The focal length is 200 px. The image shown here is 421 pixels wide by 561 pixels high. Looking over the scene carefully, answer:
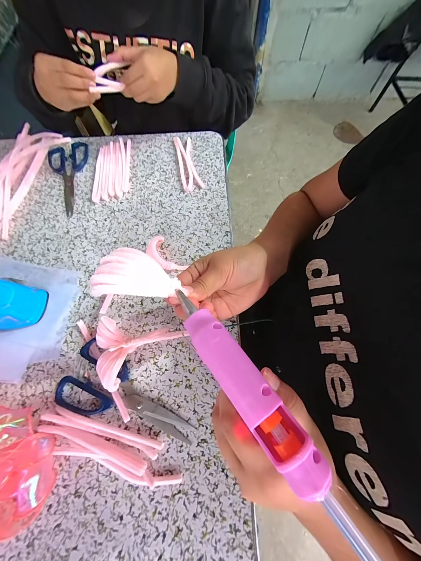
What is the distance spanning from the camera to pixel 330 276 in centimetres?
17.4

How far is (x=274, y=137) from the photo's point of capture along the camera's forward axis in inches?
53.59

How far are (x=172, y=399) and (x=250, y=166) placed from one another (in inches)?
55.17

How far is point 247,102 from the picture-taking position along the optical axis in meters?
0.463

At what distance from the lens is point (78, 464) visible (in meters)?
0.242

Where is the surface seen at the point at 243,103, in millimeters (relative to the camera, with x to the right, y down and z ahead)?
(76, -401, 460)

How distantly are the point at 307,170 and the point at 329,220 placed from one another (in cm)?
134.0

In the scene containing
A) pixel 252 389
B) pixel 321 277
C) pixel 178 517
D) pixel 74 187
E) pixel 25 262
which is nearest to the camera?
pixel 252 389

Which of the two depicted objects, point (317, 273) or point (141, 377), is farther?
point (141, 377)

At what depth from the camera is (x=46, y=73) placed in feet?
0.977

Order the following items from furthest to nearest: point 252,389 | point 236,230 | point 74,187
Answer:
point 236,230 → point 74,187 → point 252,389

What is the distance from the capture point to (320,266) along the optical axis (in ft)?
0.599

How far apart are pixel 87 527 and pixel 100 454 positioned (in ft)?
0.220

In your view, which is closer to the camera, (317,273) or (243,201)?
(317,273)

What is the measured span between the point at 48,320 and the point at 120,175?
0.961 feet

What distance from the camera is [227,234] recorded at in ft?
1.160

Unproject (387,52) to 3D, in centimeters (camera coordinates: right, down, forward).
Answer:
(100.8, -130.2, 116.2)

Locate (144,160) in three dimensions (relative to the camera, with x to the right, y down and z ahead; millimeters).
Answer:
(-137, -250, 422)

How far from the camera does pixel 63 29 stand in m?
0.385

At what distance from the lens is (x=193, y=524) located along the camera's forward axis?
221 mm

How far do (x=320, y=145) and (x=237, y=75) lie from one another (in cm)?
120.6

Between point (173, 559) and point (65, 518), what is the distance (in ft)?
0.413

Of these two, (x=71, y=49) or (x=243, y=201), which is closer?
(x=71, y=49)
